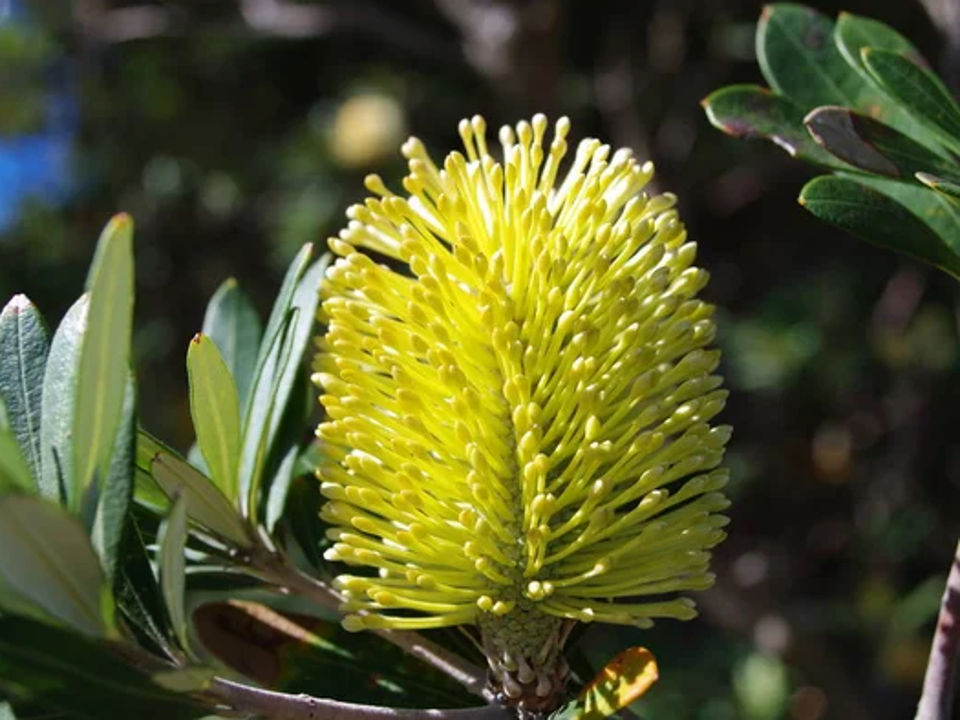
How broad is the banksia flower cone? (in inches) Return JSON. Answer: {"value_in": 3.0}
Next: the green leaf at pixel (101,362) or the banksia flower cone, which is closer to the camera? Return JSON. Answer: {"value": "green leaf"}
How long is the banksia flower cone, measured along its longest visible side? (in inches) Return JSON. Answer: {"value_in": 4.4}
